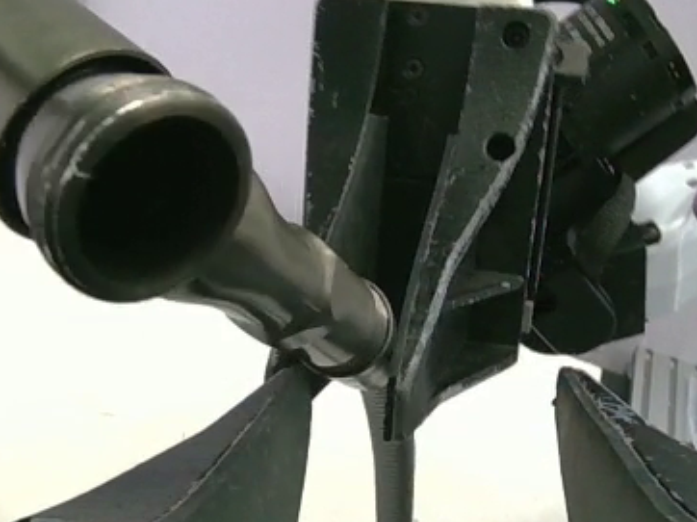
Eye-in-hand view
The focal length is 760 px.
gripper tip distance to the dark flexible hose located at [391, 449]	2.3 cm
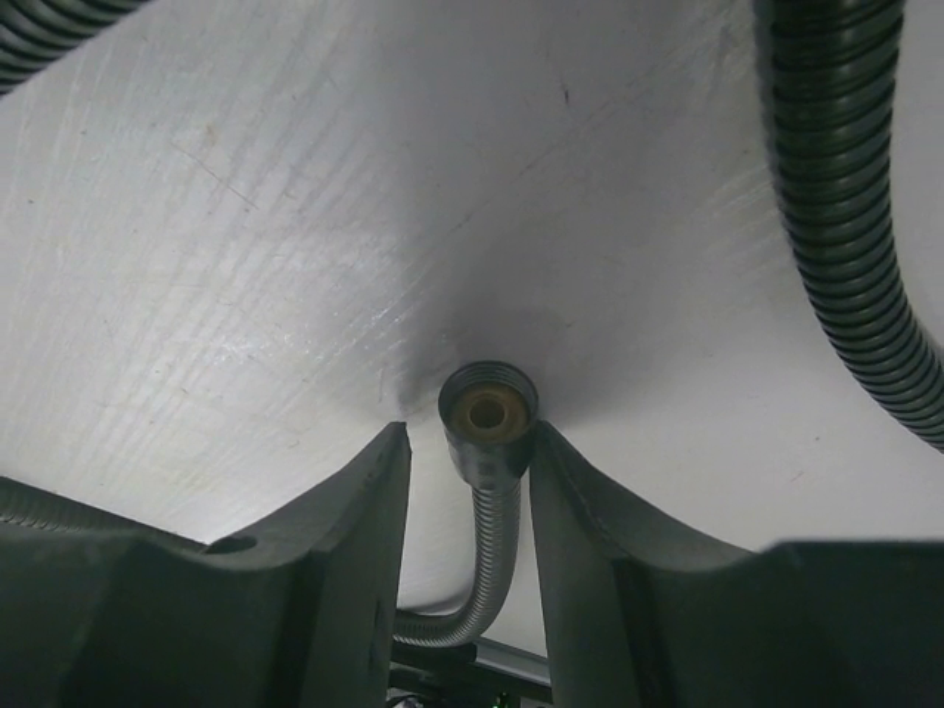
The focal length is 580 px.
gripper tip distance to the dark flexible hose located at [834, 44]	10.8 cm
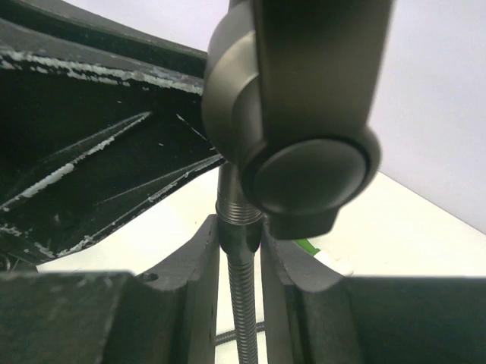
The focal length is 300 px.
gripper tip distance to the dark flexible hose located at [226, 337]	35.2 cm
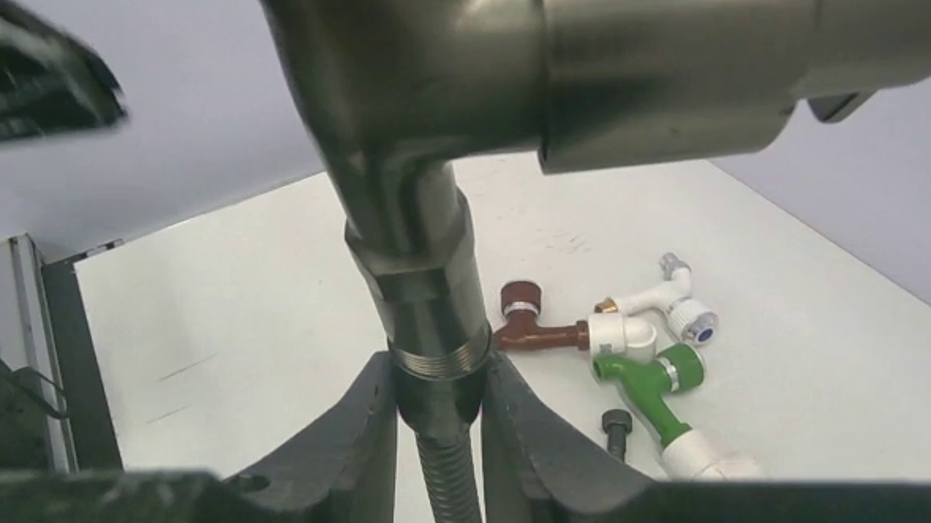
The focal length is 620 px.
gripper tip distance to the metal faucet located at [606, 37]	9.5 cm
